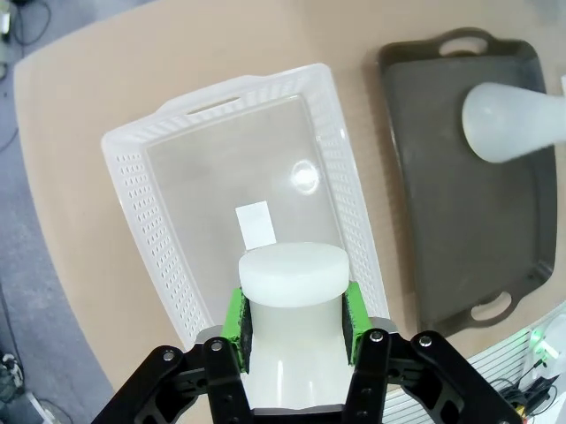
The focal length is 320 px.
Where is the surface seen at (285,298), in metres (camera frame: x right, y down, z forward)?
(0.001, 0.034, 0.130)

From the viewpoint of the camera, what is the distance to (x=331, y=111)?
27.3 cm

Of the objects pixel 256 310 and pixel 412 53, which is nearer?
pixel 256 310

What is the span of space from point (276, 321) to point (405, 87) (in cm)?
31.8

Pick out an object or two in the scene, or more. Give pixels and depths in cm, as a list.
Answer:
- small white label (256, 223): 35.4 cm

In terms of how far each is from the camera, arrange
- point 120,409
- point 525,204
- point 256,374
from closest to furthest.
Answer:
point 120,409, point 256,374, point 525,204

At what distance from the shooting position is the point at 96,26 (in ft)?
0.937

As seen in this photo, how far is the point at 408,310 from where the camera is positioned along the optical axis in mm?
404

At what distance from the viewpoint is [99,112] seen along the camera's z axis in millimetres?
310

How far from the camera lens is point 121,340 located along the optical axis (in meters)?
0.369

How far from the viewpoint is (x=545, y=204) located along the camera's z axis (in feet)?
1.270

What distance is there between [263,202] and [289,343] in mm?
229

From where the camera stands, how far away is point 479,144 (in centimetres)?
33.8

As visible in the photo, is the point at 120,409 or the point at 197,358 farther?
the point at 197,358

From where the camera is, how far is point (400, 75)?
333 mm

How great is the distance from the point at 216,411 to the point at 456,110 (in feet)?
1.338

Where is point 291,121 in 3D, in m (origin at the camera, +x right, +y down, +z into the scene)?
(0.009, -0.101, 0.336)

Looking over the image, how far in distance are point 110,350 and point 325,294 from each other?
382 millimetres
